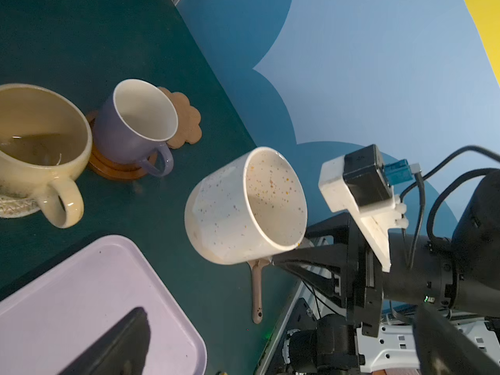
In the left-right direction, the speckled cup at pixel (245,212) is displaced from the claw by 2.7 cm to the left.
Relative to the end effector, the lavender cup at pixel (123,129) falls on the left.
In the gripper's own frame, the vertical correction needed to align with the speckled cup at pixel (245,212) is 4.0 cm down.
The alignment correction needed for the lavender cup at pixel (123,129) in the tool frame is 19.3 cm to the left and 2.3 cm down.
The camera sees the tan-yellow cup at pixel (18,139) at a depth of 29.7 cm.
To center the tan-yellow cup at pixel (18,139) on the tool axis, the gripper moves 29.4 cm to the left and 2.1 cm down.
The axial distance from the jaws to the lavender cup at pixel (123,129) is 25.1 cm.
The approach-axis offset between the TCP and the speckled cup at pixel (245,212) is 11.2 cm.
